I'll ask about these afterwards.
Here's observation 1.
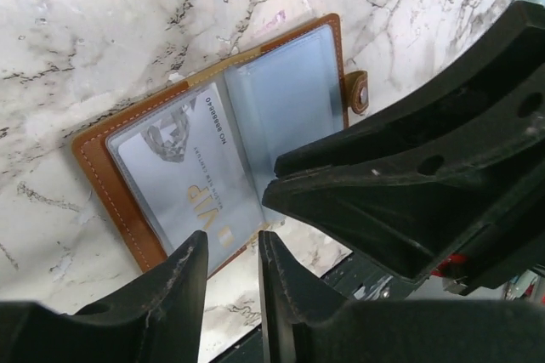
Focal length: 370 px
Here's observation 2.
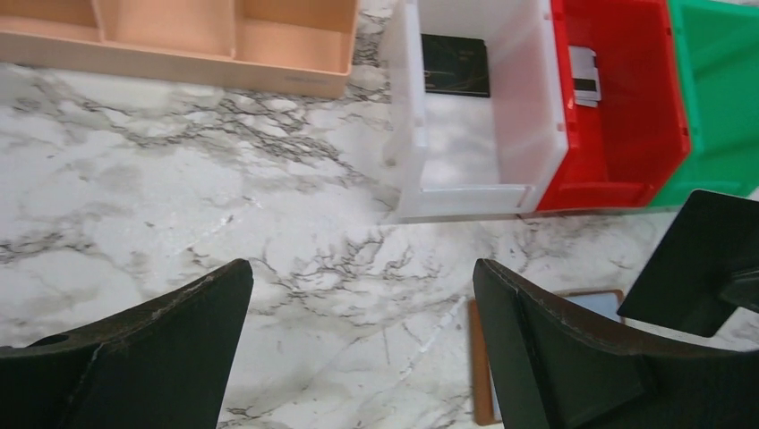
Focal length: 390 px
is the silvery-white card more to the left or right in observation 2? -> Right.
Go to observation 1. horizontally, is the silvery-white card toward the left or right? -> Left.
